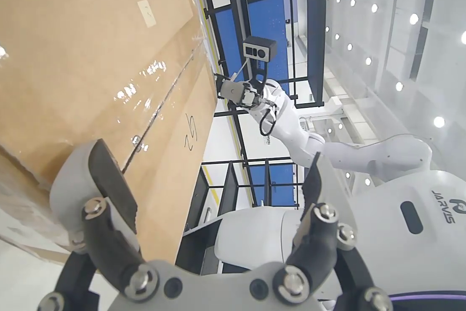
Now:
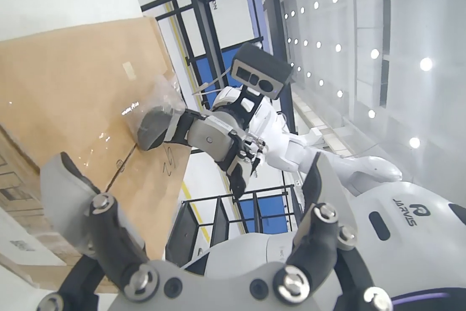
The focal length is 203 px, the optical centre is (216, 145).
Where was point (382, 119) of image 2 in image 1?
[410, 93]
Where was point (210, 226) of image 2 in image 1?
[220, 189]
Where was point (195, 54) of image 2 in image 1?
[216, 4]
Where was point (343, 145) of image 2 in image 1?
[362, 118]
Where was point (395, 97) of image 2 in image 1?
[429, 71]
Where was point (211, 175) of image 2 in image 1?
[224, 140]
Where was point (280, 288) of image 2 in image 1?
on the gripper
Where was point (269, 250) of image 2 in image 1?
[284, 226]
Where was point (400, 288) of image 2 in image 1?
[422, 285]
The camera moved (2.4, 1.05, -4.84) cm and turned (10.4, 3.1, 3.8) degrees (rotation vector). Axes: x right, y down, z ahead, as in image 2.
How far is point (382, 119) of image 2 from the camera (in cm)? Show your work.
In image 1: (410, 93)
Lens distortion: too large to triangulate
Estimated depth ~ 447.5 cm
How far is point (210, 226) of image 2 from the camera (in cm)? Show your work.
In image 1: (220, 189)
Lens distortion: small
Without the rotation = (220, 189) rotated by (-10.4, -3.1, -3.8) degrees = (213, 230)
Parallax in y = 230 - 226 = 4 px, too small to triangulate
Estimated depth ~ 219.5 cm
